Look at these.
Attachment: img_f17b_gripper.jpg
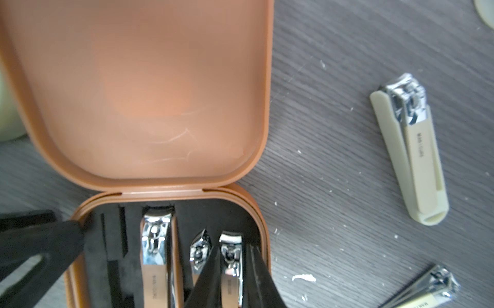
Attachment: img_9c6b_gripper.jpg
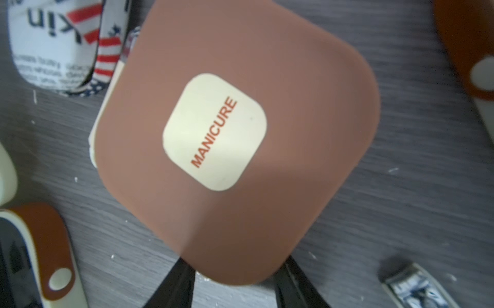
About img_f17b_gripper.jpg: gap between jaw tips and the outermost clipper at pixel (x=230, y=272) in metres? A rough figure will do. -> 0.01 m
